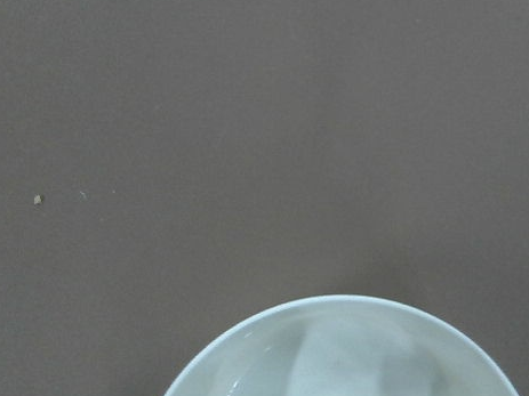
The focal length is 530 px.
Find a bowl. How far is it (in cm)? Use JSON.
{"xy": [327, 380], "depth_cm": 19.7}
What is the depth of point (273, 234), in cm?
20.2
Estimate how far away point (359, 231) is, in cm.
20.4
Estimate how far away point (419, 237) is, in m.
0.205
